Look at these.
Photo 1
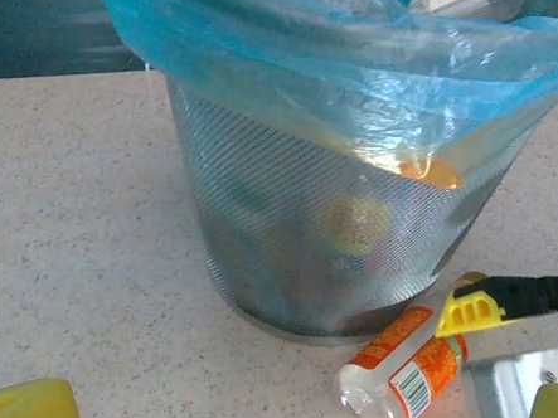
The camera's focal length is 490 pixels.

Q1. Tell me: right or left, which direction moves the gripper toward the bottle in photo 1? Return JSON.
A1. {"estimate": "right"}

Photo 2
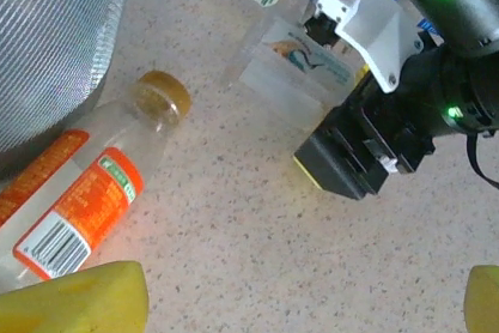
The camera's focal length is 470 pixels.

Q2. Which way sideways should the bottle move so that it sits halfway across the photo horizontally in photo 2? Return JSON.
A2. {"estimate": "right"}

